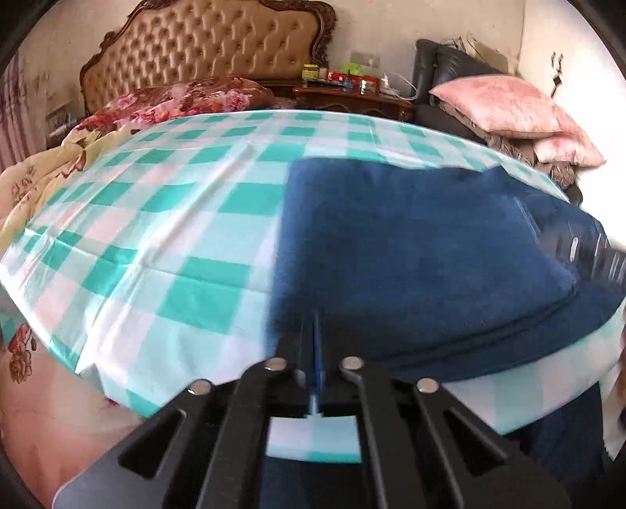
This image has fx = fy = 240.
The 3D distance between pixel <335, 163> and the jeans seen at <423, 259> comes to 14.4cm.
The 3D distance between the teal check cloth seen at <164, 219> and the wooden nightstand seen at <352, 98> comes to 107.2cm.
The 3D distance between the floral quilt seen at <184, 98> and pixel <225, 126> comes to 61.8cm.
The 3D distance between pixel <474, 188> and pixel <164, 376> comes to 36.1cm.
